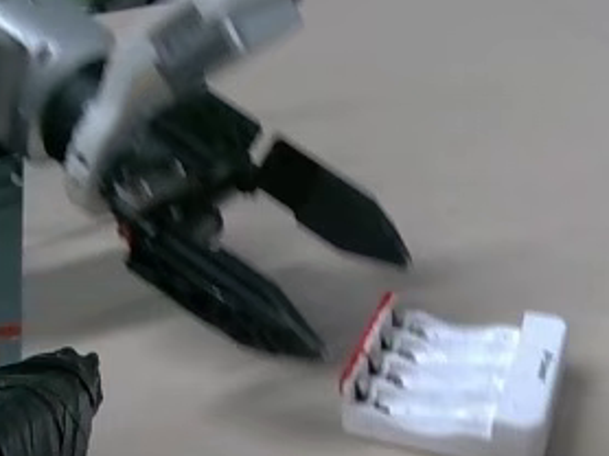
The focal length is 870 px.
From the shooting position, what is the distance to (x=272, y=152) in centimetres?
33.9

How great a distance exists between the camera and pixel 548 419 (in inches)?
11.00

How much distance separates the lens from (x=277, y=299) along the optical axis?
0.30 meters

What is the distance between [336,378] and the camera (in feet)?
1.05

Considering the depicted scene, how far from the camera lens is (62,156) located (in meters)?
0.33

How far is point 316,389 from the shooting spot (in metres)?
0.32

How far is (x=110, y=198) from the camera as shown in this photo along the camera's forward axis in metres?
0.31

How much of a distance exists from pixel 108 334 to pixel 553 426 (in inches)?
6.95

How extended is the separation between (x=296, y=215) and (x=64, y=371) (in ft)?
0.82

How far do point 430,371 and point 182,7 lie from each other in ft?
0.49

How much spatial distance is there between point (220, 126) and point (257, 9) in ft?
0.15

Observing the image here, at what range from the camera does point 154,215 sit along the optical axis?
305 mm

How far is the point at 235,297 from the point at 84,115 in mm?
85

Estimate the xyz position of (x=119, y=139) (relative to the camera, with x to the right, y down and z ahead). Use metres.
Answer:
(-0.064, -0.030, 0.300)

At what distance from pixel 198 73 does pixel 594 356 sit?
0.18m

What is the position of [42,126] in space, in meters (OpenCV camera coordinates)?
(-0.098, -0.038, 0.326)

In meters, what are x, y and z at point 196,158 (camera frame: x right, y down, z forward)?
(-0.038, -0.024, 0.306)

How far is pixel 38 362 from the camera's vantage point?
0.10 m
